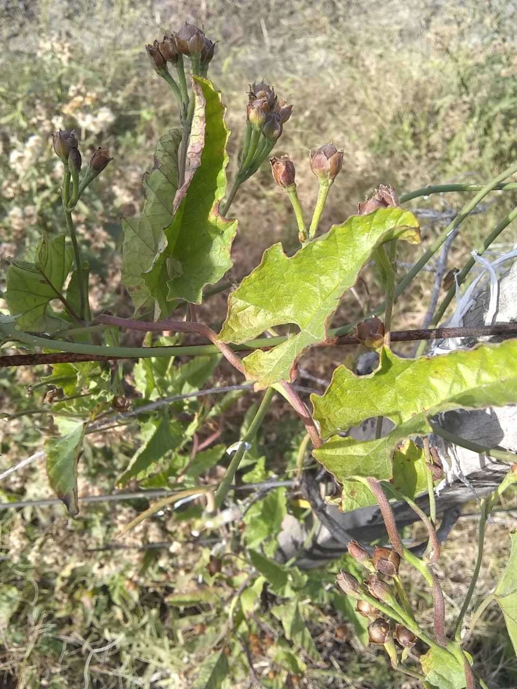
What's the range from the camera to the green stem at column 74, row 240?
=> Approximately 238 mm.
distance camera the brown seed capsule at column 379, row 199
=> I'd estimate 212 mm.
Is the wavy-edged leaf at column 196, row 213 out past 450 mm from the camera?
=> no
